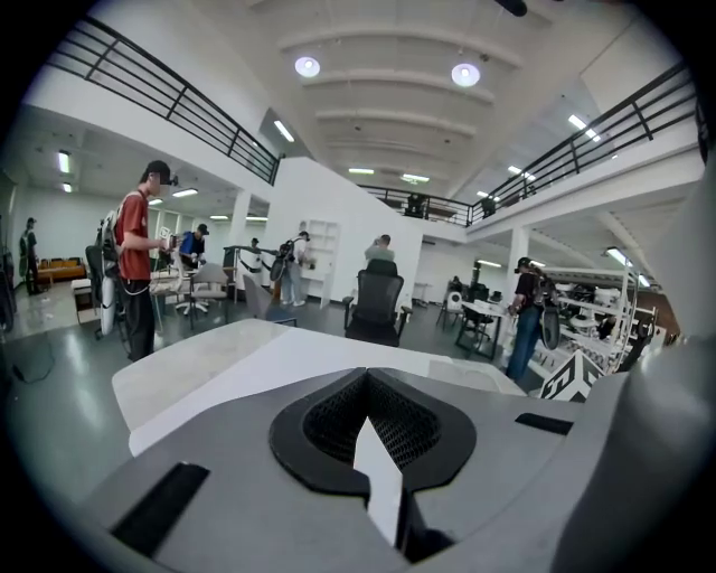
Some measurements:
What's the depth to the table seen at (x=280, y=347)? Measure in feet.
1.7 feet
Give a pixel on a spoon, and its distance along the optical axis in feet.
Not in view
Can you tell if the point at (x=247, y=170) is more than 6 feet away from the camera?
Yep
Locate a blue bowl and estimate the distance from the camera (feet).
No blue bowl in this image
